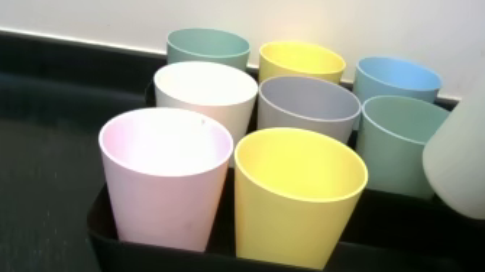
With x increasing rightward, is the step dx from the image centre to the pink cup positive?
no
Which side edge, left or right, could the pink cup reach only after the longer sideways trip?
right
